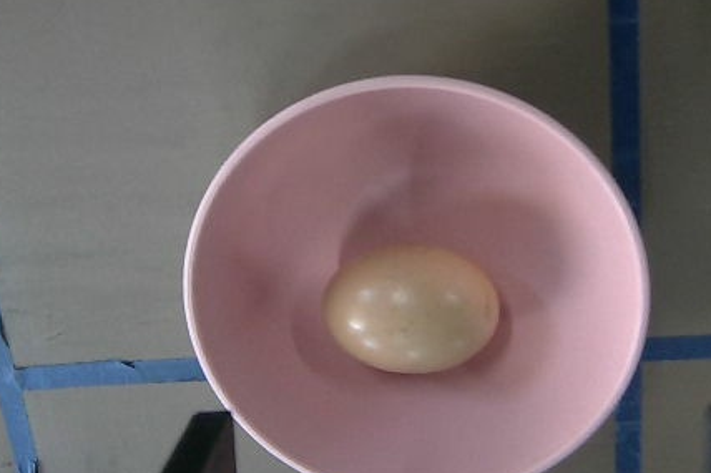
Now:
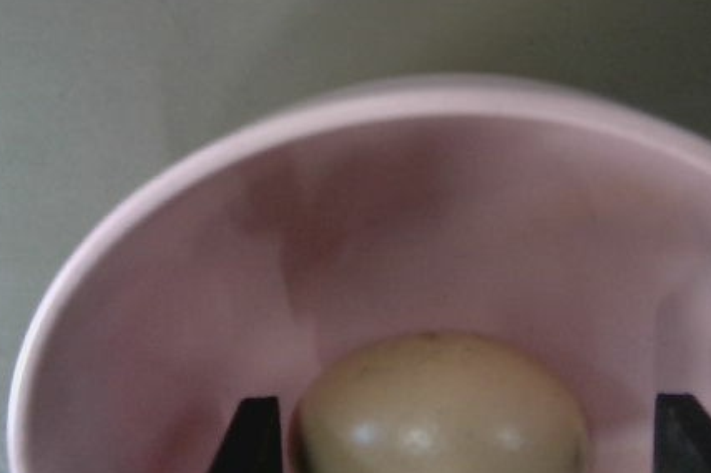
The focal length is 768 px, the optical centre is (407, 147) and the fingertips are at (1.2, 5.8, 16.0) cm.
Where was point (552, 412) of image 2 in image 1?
[478, 286]
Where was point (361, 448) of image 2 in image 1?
[364, 302]
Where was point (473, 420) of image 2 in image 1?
[430, 286]
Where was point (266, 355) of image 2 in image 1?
[310, 261]
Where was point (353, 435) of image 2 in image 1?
[359, 294]
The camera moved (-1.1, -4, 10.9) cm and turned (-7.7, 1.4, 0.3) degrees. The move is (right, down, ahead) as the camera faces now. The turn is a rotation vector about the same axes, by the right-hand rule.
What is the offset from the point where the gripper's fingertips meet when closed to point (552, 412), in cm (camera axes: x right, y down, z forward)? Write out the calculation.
Same point in image 1: (478, 286)
Lens distortion: small
Corrected for the turn = (478, 286) rotated by (7.7, -1.4, -0.3) degrees = (459, 181)
Disparity in y = 181 − 412 = -231 px
Pixels from centre = 181 − 147 = 34 px
Depth = (focal length × move down − pixels from centre × move ahead) / disparity = (768 × (-4) − 34 × 10.9) / (-231) = (-3072 − 370.6) / (-231) = -3442.6 / (-231) = 14.9 cm
Right of the camera = (x − centre x) × depth / focal length = (552 − 407) × 14.9 / 768 = 2.8 cm
Down from the camera = (y − centre y) × depth / focal length = (412 − 147) × 14.9 / 768 = 5.1 cm
Offset = (right, down, depth) − fingertips = (2.8, 5.1, 14.9) − (1.2, 5.8, 16.0) = (1.6, -0.7, -1.1) cm
Would closing now pinch that exact spot? yes
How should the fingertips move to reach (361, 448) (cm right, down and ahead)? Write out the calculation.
Same point in image 1: (364, 302)
Lens distortion: small
Corrected for the turn = (364, 302) rotated by (7.7, -1.4, -0.3) degrees = (347, 197)
Disparity in y = 197 − 448 = -251 px
Pixels from centre = 197 − 147 = 50 px
Depth = (focal length × move down − pixels from centre × move ahead) / disparity = (768 × (-4) − 50 × 10.9) / (-251) = (-3072 − 545) / (-251) = -3617 / (-251) = 14.4 cm
Right of the camera = (x − centre x) × depth / focal length = (361 − 407) × 14.4 / 768 = -0.9 cm
Down from the camera = (y − centre y) × depth / focal length = (448 − 147) × 14.4 / 768 = 5.6 cm
Offset = (right, down, depth) − fingertips = (-0.9, 5.6, 14.4) − (1.2, 5.8, 16.0) = (-2.1, -0.2, -1.6) cm
Would closing now pinch that exact spot? maybe
